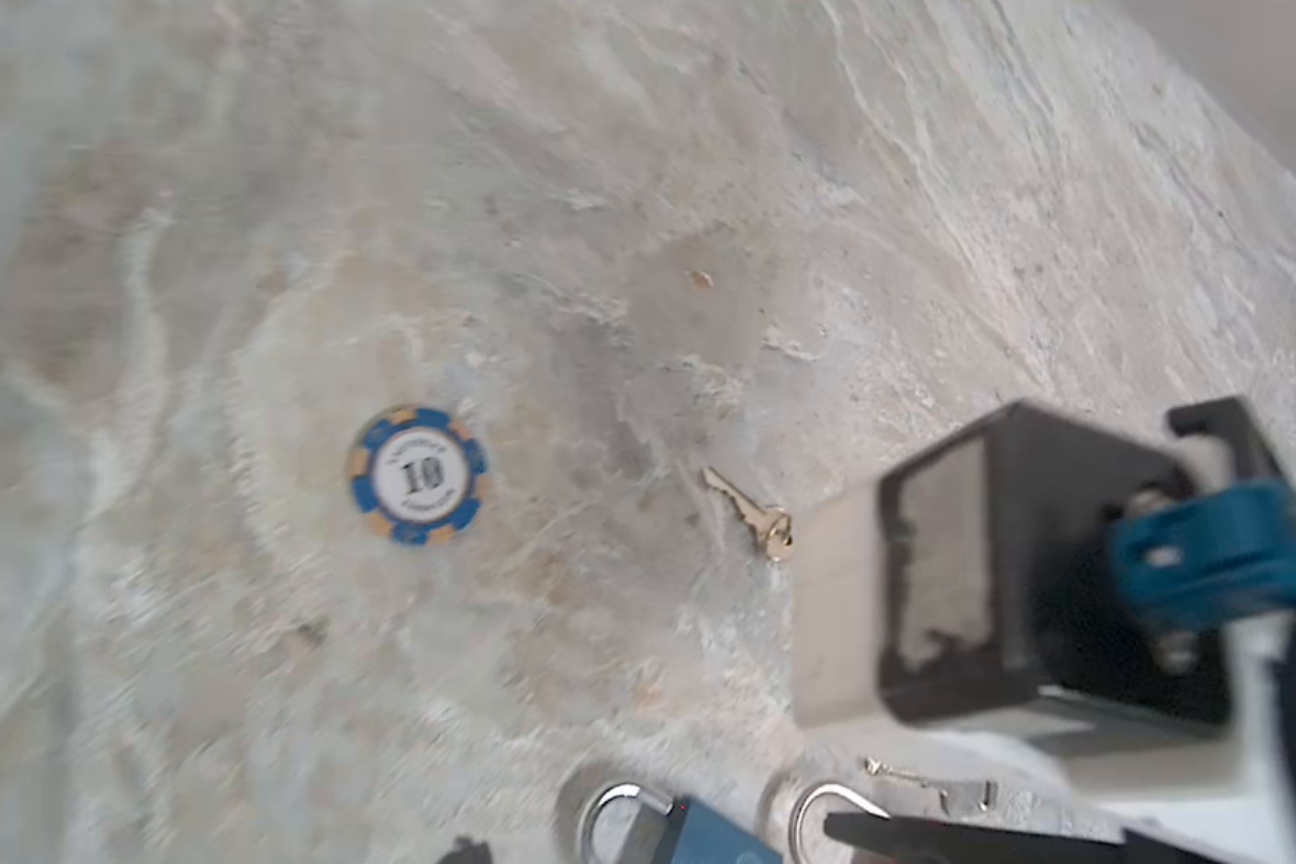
Operator: Going left to right through the image, is the key at pixel x=769, y=524 the first of the key at pixel x=769, y=524 and the poker chip at pixel x=415, y=466 you would count?
Robot: No.
Operator: In which direction, rightward or leftward from the camera, would a sideways sweep of the key at pixel x=769, y=524 bring it into contact with the poker chip at pixel x=415, y=466?
Robot: Leftward.
